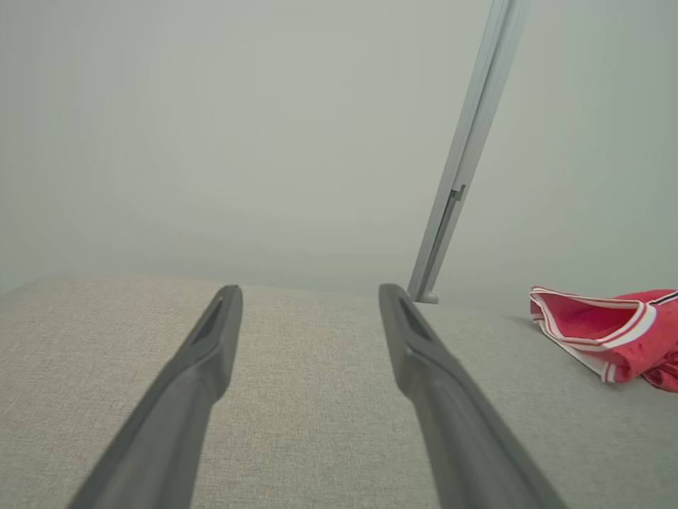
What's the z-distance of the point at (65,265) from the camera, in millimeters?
698 millimeters

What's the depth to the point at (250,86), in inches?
23.9 inches

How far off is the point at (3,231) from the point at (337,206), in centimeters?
68.3 centimeters

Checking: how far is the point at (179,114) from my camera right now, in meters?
0.609 meters

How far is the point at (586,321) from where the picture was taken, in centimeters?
47.7 centimeters

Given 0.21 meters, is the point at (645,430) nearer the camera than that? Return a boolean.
false

